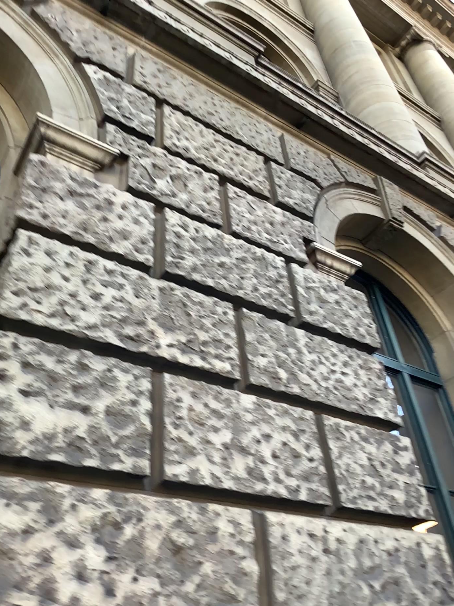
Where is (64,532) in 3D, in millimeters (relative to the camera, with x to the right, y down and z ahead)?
(-493, 697, 1602)

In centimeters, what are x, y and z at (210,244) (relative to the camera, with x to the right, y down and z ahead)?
(-9, -32, 288)

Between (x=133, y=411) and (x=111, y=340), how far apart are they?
12.2 inches

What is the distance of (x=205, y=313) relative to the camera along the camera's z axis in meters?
2.53

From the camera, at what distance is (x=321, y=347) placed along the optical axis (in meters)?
2.93

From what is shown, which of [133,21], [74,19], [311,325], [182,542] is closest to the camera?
[182,542]

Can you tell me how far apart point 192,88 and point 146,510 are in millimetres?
3082

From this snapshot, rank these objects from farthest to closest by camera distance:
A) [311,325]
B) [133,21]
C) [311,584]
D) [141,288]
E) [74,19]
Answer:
[133,21] > [74,19] > [311,325] > [141,288] > [311,584]

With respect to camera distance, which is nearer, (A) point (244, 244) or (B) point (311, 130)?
(A) point (244, 244)

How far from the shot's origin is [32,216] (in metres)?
2.26

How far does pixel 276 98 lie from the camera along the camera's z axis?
454cm

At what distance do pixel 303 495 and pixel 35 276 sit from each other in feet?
4.75

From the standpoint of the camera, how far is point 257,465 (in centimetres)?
220

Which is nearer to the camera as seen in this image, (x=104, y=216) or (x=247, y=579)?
(x=247, y=579)

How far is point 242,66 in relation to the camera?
4285 millimetres

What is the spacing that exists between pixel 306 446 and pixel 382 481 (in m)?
0.48

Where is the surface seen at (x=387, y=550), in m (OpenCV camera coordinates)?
(0.70, 1.08, 2.32)

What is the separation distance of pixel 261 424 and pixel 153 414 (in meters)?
0.54

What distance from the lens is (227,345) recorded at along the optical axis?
8.20 feet

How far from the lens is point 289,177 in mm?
3890

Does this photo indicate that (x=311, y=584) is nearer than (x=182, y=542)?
No

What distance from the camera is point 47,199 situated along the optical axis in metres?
2.34

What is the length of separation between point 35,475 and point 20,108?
2299 mm
